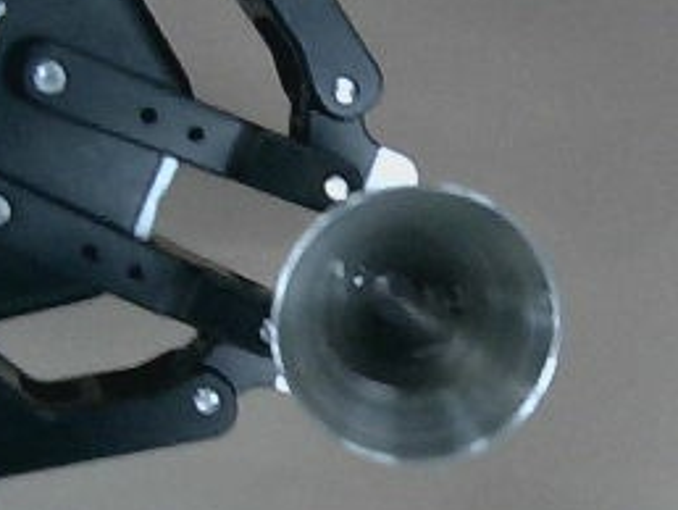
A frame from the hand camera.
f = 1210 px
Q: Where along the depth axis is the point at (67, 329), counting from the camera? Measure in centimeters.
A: That's 40.4 centimetres.
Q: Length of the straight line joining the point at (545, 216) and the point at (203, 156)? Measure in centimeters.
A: About 18.3 centimetres apart.
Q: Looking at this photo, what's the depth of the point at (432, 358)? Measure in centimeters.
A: Depth: 22.2 centimetres.
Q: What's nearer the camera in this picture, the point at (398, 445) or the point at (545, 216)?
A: The closer one is the point at (398, 445).
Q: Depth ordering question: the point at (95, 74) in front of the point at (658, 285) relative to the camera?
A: yes
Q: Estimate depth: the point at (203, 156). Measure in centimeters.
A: About 21.9 centimetres from the camera.
